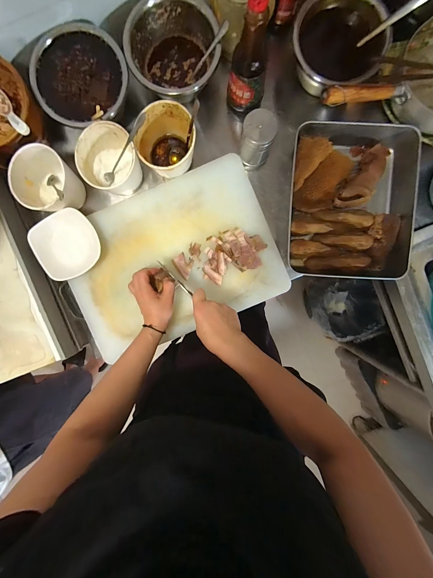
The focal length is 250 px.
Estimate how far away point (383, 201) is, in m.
0.492
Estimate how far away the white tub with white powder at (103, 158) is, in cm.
50.2
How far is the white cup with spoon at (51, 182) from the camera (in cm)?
50.9
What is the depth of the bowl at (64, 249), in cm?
51.8
